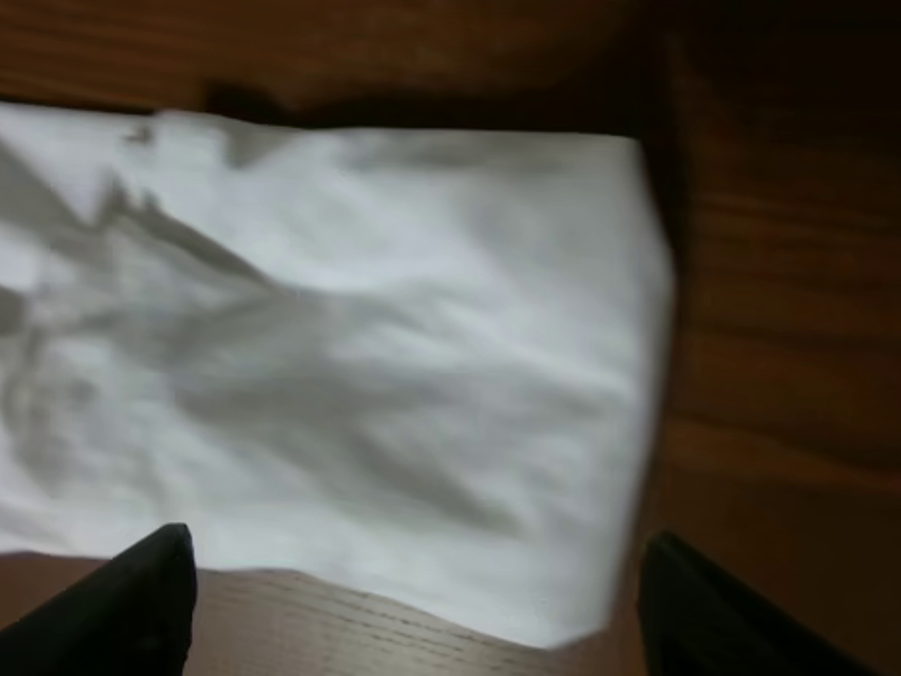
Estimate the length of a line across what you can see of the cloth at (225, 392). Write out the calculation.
Physical size ~ 15.4 cm
Edge pixels: (216, 568), (240, 124)
Size in pixels = sqrt((240 - 216)**2 + (568 - 124)**2) = 445 px
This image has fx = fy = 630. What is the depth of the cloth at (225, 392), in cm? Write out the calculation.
Distance from the camera = focal length * physical size / size in pixels = 630 * 15.4 / 445 = 21.8 cm
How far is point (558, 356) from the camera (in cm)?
18.7
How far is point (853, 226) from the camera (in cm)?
18.0
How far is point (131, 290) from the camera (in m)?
0.212
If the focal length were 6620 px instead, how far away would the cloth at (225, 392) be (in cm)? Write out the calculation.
Distance from the camera = focal length * physical size / size in pixels = 6620 * 15.4 / 445 = 229.1 cm
